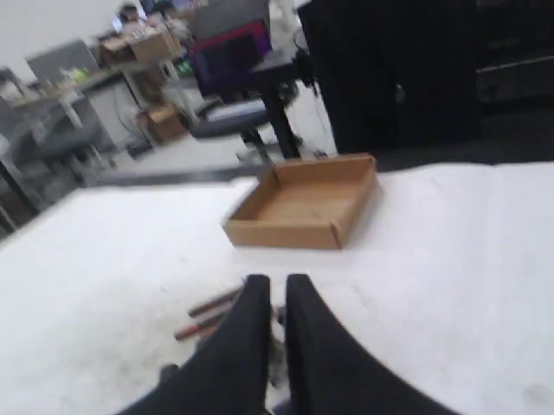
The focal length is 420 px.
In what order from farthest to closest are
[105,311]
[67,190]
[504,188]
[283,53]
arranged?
[67,190], [283,53], [105,311], [504,188]

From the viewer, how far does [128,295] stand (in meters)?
0.528

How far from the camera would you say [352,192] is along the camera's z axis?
1.836 feet

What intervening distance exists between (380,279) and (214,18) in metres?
2.056

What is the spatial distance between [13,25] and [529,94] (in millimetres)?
4478

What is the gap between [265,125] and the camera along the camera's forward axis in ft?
6.554

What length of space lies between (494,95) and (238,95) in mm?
1299

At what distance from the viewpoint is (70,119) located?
10.668 feet

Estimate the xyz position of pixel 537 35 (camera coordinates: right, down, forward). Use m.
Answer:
(1.372, -0.807, 2.255)

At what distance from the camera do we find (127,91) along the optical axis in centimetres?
358.6

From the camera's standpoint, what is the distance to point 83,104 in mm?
3362

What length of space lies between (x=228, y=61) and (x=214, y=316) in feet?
6.219

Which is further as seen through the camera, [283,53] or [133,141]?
[133,141]

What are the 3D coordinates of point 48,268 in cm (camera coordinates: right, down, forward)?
(-35.9, 12.7, 67.2)

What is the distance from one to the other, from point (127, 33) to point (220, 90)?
5.882 feet

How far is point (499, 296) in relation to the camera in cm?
34.8

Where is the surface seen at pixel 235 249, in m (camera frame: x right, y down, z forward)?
(-0.053, 0.079, 0.539)

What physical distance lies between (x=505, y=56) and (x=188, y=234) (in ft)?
7.740

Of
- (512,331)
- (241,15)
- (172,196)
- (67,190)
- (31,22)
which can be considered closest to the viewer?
(512,331)

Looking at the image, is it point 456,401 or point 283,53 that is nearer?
point 456,401

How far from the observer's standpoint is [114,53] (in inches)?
136.66

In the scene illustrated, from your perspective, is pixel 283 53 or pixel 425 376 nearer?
pixel 425 376

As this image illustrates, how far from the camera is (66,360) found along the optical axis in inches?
18.00
